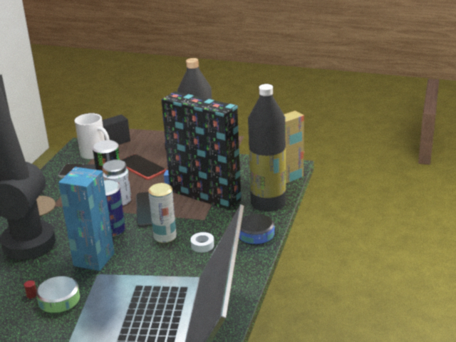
(1) From the camera's viewpoint, is the box located at (117, 129) closer in than the cylinder located at (30, 289)?
a) Yes b) No
Solution: b) No
(2) In three-dimensional space, how far apart are the box located at (117, 129) and the cylinder located at (30, 289)?
a) 0.35 m b) 0.71 m
Solution: b) 0.71 m
(3) Identify the one closer to the camera: the point at (96, 322) or the point at (157, 131).
a) the point at (96, 322) b) the point at (157, 131)
Solution: a) the point at (96, 322)
(4) Let me know the depth of the phone located at (143, 167).
a) 3.77 m b) 2.01 m
Solution: b) 2.01 m
